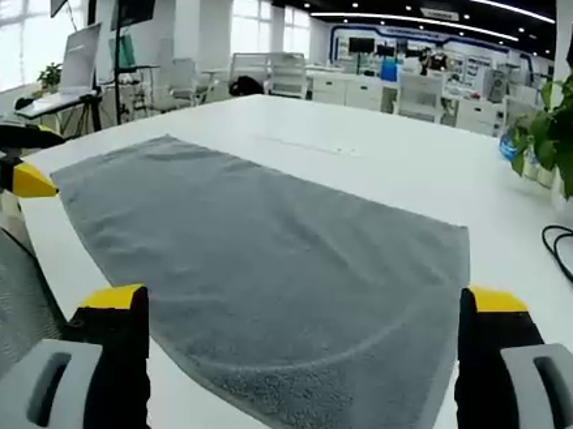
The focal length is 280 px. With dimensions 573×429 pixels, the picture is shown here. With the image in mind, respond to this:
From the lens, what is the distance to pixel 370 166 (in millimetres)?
566

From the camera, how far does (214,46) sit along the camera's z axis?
12.830 feet

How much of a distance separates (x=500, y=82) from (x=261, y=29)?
5.280 metres

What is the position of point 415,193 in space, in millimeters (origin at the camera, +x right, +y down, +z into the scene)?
(237, -33, 468)

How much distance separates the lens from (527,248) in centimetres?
30.8

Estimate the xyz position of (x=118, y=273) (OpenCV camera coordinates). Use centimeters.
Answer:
(-19.3, 7.5, 27.2)

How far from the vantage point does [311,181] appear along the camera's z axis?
1.629 ft

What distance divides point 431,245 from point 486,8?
20.254 feet

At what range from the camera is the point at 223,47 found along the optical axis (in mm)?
4096

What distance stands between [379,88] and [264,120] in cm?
210.8

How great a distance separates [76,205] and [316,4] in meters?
6.762

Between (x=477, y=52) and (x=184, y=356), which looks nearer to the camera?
(x=184, y=356)

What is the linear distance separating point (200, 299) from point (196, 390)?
0.102 metres

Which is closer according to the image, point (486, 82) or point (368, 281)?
point (368, 281)

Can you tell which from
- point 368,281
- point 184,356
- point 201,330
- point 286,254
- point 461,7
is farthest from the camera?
point 461,7

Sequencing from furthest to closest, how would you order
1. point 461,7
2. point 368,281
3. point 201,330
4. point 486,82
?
point 461,7 → point 486,82 → point 368,281 → point 201,330

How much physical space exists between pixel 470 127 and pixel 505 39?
15.700 ft

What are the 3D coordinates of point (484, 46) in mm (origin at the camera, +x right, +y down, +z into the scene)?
(4626, -3685, 4240)

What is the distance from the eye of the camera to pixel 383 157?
622 millimetres

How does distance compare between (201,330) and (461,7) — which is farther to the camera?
(461,7)

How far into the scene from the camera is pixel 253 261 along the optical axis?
12.60 inches

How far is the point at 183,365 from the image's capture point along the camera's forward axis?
0.199 meters

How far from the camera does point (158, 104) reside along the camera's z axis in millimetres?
2866
